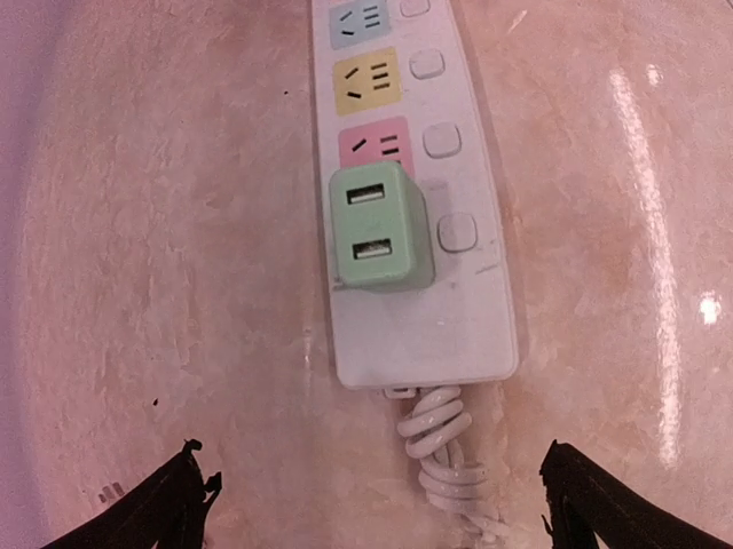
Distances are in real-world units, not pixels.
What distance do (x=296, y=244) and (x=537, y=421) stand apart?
0.156 meters

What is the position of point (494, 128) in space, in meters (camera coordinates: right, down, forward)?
(0.064, -0.074, 0.189)

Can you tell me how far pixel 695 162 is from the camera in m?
0.150

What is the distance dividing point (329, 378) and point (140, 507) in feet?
0.479

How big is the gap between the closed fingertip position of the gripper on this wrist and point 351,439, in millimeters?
113

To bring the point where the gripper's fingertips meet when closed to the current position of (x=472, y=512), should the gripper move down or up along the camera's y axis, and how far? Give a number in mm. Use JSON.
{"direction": "down", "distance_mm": 54}

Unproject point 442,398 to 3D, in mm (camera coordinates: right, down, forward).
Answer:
(31, 52, 162)

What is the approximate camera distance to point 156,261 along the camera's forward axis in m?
0.264

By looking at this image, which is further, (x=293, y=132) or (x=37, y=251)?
(x=37, y=251)

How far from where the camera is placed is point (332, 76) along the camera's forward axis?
0.190m

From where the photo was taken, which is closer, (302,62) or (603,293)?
(603,293)

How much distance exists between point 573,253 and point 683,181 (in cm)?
7.2

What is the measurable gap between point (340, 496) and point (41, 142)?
1.727 ft

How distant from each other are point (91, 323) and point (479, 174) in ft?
1.066

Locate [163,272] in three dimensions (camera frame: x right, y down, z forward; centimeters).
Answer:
(-14.3, -0.2, 26.0)

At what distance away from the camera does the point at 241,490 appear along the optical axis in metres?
0.223

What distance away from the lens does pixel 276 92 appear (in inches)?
9.40

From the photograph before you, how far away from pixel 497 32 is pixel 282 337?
0.211 meters

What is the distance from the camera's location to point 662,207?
0.512 ft

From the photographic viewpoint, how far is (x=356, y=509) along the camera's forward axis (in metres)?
0.196

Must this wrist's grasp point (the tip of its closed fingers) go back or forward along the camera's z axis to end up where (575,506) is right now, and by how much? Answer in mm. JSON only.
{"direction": "back", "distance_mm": 20}

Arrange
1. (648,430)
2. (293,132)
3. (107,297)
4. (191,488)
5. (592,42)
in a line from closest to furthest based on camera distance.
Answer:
1. (191,488)
2. (648,430)
3. (592,42)
4. (293,132)
5. (107,297)

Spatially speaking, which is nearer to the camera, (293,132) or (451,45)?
(451,45)

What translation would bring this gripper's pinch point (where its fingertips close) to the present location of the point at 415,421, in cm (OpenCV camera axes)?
(1.8, 1.0, 6.5)

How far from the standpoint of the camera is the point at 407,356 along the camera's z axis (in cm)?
16.2

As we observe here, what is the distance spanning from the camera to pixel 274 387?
0.220 metres

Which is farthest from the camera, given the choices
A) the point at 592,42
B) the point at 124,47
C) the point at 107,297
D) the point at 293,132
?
the point at 124,47
